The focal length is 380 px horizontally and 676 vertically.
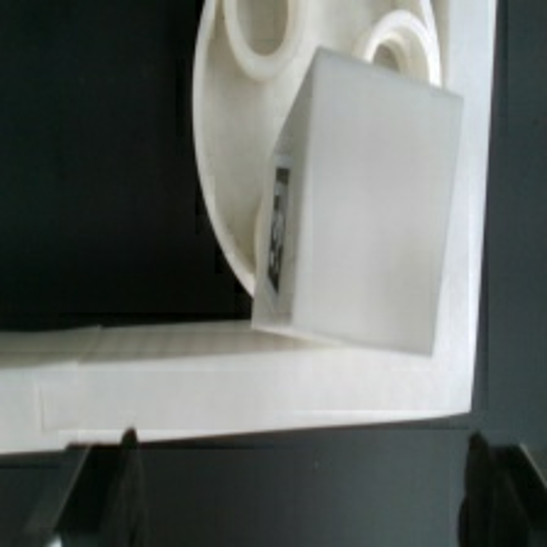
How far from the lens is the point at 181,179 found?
0.596 feet

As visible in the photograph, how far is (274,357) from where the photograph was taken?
16.3 cm

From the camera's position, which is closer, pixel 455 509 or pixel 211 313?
pixel 211 313

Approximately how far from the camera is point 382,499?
8.28 inches

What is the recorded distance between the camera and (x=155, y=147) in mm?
179

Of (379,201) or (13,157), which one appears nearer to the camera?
(379,201)

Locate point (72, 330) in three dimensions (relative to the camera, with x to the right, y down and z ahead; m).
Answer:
(-0.096, 0.016, 0.180)

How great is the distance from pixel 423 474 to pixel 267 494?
8.6cm

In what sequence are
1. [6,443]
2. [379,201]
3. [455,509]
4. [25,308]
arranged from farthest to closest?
[455,509], [25,308], [6,443], [379,201]

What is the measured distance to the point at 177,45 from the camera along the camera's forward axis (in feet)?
0.574

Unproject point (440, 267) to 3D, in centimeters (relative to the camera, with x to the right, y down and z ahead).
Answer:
(3.8, 0.0, 9.1)

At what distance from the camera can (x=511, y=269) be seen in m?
0.204

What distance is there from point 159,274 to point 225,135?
0.051 m

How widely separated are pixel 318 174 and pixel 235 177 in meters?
0.092

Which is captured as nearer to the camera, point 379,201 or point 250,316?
point 379,201

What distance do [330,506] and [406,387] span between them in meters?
0.063

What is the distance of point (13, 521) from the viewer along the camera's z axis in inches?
7.46

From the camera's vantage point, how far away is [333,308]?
0.089 meters

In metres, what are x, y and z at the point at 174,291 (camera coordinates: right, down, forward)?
(-0.050, 0.006, 0.187)

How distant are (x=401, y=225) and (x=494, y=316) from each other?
14.7cm

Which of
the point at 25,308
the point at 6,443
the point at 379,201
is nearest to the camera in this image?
the point at 379,201

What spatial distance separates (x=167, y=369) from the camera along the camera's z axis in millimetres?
159

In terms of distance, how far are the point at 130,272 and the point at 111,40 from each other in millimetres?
59
